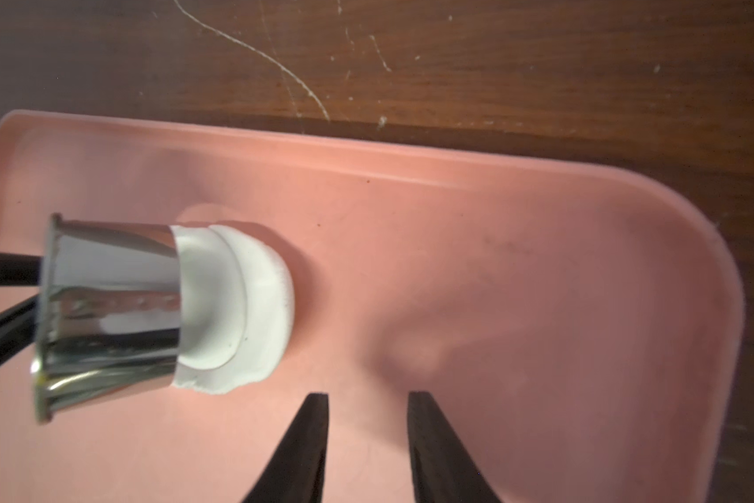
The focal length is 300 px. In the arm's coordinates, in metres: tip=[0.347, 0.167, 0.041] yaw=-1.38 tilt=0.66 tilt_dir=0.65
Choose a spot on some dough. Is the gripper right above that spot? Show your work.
Dough: at (265, 302)
Spot straight below the gripper: (371, 390)
Gap right in the picture ≈ -0.041 m
Gap up in the picture ≈ 0.030 m
Picture right, in the arm's axes = (cos(yaw), sin(yaw)) = (cos(-1.38), sin(-1.38)) = (0.190, -0.982)
Picture up, in the arm's axes = (-sin(yaw), cos(yaw)) = (0.982, 0.190)
Move = gap right × picture right + gap up × picture up = -0.041 × (0.190, -0.982) + 0.030 × (0.982, 0.190) = (0.022, 0.046) m
Target = tip + move = (0.347, 0.167) + (0.022, 0.046) = (0.369, 0.213) m
Distance to move = √(0.022² + 0.046²) = 0.051 m
Lined up (within 0.02 m)? 0.051 ≥ 0.02, so no
